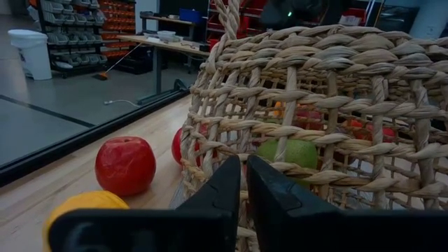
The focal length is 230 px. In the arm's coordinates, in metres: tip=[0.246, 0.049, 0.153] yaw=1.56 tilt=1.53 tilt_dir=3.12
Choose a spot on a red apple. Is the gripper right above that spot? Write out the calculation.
Red apple: at (124, 162)
Going straight down, the gripper lands: below the image
Gap right in the image ≈ -0.123 m
Gap up in the image ≈ 0.151 m
Image right, in the arm's axes = (cos(yaw), sin(yaw)) = (cos(1.56), sin(1.56)) = (0.011, 1.000)
Image up, in the arm's axes = (-sin(yaw), cos(yaw)) = (-1.000, 0.011)
Move = gap right × image right + gap up × image up = -0.123 × (0.011, 1.000) + 0.151 × (-1.000, 0.011) = (-0.152, -0.121) m
New position = tip + move = (0.246, 0.049) + (-0.152, -0.121) = (0.094, -0.072) m
Length of the move = √((-0.152)² + (-0.121)²) = 0.194 m
Lined up (within 0.02 m)? 0.194 ≥ 0.02, so no
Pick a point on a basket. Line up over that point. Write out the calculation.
Basket: at (360, 75)
Going straight down, the gripper lands: below the image
Gap right in the image ≈ 0.062 m
Gap up in the image ≈ 0.038 m
Image right, in the arm's axes = (cos(yaw), sin(yaw)) = (cos(1.56), sin(1.56)) = (0.011, 1.000)
Image up, in the arm's axes = (-sin(yaw), cos(yaw)) = (-1.000, 0.011)
Move = gap right × image right + gap up × image up = 0.062 × (0.011, 1.000) + 0.038 × (-1.000, 0.011) = (-0.037, 0.062) m
New position = tip + move = (0.246, 0.049) + (-0.037, 0.062) = (0.209, 0.111) m
Length of the move = √((-0.037)² + 0.062²) = 0.072 m
Lined up before the move (within 0.02 m)? 0.072 ≥ 0.02, so no
